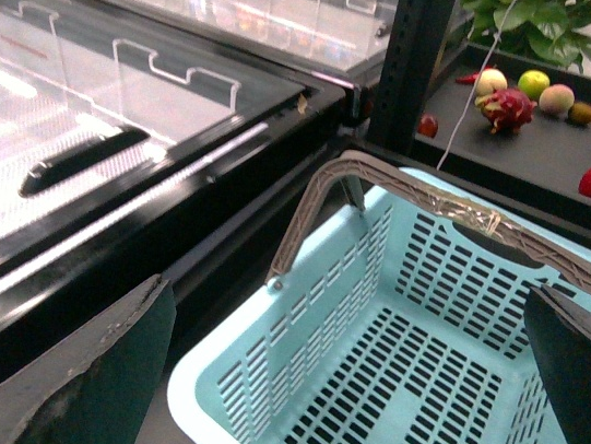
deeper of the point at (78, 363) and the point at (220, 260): The point at (220, 260)
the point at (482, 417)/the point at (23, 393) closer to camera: The point at (23, 393)
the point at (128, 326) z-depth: 0.081 meters
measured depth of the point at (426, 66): 0.748 meters
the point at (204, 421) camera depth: 0.292 meters
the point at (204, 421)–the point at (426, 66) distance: 0.675 meters
